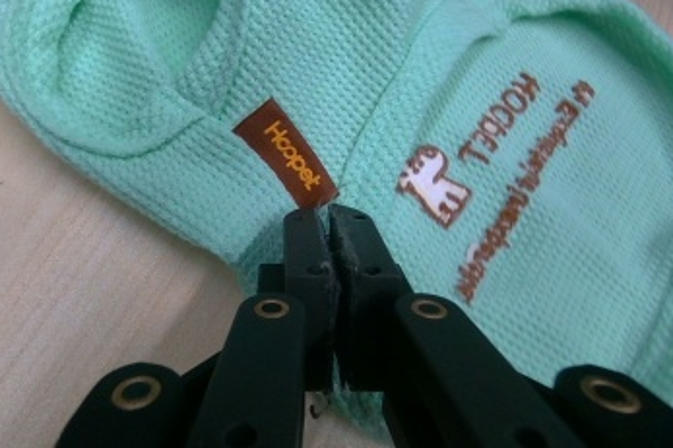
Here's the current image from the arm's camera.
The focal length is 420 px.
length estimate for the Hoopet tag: 2.7 cm
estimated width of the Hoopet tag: 1.1 cm
